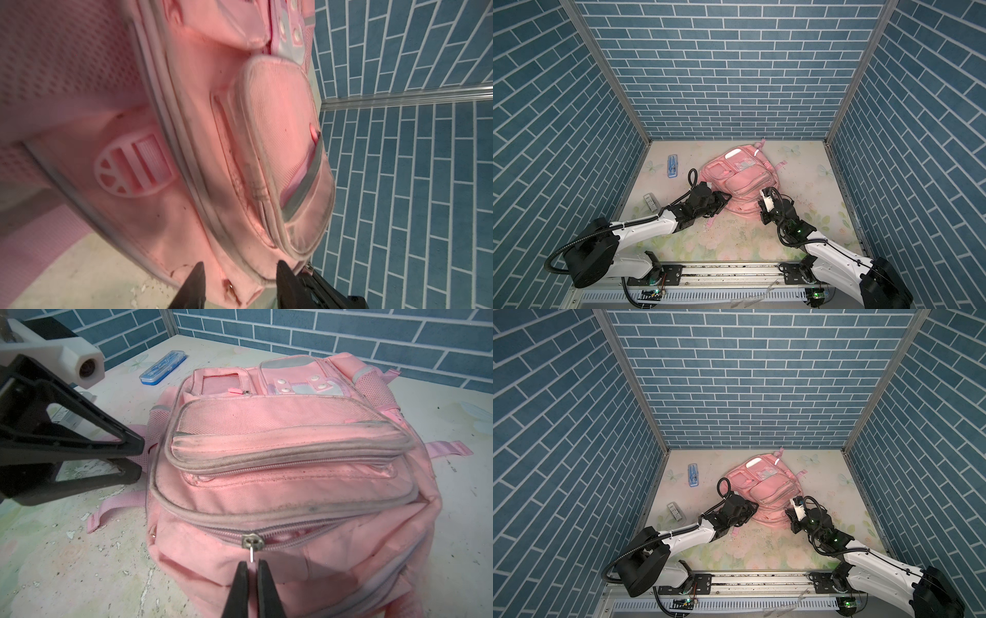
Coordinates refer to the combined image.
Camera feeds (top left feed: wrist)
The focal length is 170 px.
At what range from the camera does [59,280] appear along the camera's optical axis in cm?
11.2

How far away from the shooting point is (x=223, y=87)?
0.353ft

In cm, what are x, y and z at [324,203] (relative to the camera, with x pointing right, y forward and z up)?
(8.7, 17.8, -3.5)

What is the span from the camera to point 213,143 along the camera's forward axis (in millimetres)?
99

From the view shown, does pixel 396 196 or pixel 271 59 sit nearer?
pixel 271 59

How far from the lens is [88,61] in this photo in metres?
0.08

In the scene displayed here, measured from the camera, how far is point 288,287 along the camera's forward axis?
0.07 m

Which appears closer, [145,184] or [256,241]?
[145,184]

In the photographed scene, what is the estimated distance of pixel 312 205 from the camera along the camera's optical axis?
165 mm

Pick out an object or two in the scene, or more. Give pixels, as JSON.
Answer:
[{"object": "pink fabric", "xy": [240, 257]}]

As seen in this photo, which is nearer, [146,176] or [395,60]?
[146,176]

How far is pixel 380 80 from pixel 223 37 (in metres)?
0.71

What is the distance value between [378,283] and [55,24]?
780mm

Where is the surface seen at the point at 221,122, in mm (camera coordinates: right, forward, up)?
(-11, 104, 25)

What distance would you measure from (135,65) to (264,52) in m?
0.11

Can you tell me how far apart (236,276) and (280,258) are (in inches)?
1.40

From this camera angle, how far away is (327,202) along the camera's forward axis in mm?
181

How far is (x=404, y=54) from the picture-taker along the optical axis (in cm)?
48.1
